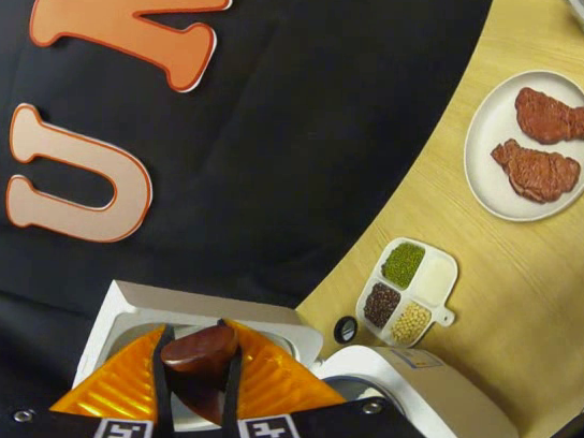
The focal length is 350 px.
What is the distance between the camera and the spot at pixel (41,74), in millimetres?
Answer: Approx. 405 mm.
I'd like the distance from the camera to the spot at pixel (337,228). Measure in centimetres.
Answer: Approx. 74 cm.
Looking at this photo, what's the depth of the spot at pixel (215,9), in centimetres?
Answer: Approx. 41 cm.
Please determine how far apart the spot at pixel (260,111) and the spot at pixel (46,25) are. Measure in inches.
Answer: Approx. 15 in.
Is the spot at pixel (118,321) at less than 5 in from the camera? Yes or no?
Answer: No.
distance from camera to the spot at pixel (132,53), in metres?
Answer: Approx. 0.42 m.
